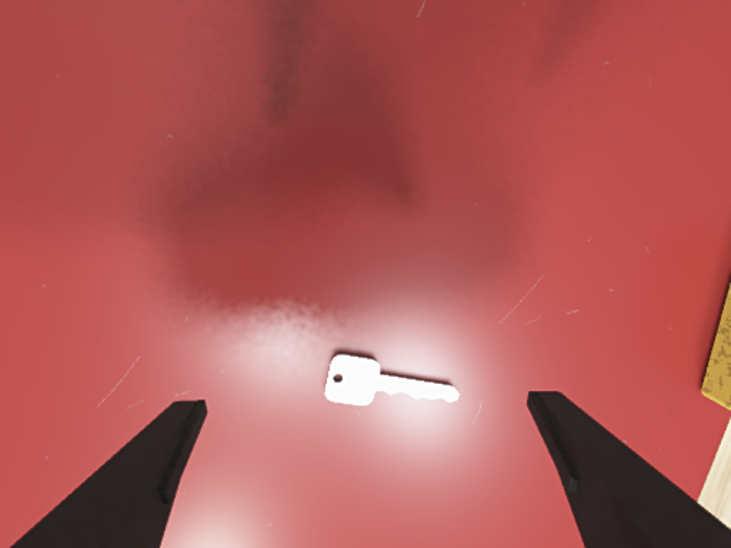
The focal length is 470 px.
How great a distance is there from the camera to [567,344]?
18.6 cm

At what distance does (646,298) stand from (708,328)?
33 mm

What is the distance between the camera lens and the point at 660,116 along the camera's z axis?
17.1cm

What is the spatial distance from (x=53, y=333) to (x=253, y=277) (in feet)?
0.23

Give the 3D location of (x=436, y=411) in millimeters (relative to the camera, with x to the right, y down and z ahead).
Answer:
(28, 54, 186)

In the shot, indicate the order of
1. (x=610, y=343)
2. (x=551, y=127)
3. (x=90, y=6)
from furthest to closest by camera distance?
(x=610, y=343)
(x=551, y=127)
(x=90, y=6)

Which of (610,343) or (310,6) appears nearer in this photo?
(310,6)

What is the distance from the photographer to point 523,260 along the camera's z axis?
17.6 cm

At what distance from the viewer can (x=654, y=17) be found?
163mm

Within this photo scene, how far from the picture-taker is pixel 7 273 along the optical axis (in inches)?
6.13

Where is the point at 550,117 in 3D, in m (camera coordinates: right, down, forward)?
(0.065, -0.055, 0.166)

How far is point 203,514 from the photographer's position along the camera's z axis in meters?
0.18

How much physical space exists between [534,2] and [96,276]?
0.570 ft

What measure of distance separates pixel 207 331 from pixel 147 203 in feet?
0.16

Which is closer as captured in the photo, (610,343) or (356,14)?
(356,14)

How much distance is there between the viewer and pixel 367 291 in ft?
0.56

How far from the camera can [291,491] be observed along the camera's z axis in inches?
7.30

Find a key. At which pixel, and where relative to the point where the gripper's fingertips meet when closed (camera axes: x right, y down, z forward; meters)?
(371, 380), offset (0.002, 0.010, 0.065)
